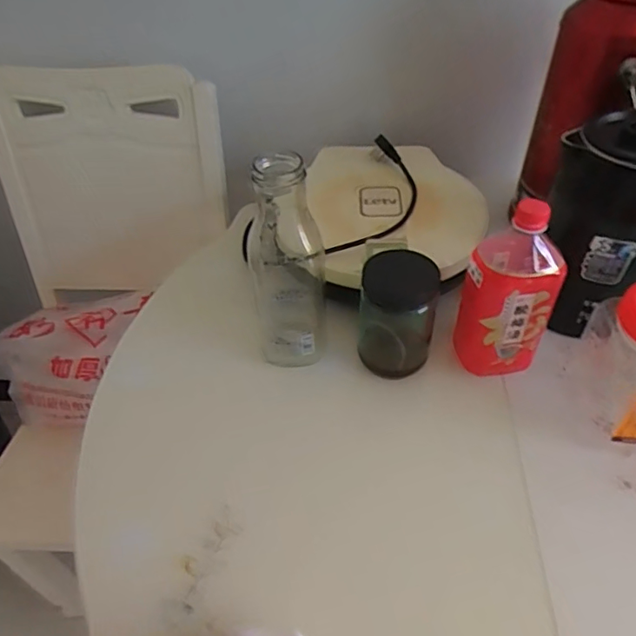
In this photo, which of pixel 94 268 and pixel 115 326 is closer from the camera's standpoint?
pixel 115 326

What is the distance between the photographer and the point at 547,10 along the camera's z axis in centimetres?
81.4

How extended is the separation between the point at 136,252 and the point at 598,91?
933mm

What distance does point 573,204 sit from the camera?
2.006ft

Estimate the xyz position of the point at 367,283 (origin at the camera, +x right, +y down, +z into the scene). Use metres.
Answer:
(0.055, -0.038, 0.589)

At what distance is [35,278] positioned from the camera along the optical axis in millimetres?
1229

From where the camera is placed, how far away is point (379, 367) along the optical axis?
25.58 inches

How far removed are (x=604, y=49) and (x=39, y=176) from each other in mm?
966

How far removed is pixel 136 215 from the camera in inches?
43.96

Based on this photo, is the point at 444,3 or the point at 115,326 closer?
the point at 444,3

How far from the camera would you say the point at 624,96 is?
675mm

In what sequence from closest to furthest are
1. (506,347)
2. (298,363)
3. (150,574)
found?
(150,574)
(506,347)
(298,363)

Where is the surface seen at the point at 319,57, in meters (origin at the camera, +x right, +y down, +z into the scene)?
(0.002, -0.362, 0.748)

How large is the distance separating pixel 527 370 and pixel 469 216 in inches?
8.94

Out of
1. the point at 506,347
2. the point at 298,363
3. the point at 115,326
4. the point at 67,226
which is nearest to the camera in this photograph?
the point at 506,347

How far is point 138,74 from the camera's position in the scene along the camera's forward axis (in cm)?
84.3

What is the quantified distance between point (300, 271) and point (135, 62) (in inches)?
18.83

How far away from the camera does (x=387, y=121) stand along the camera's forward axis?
99.5 cm

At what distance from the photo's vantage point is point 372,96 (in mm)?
900

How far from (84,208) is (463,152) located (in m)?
0.795

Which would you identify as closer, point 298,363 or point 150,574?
point 150,574

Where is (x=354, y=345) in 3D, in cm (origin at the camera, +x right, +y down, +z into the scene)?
(4.6, 3.4, 66.6)

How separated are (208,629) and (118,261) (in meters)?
0.922
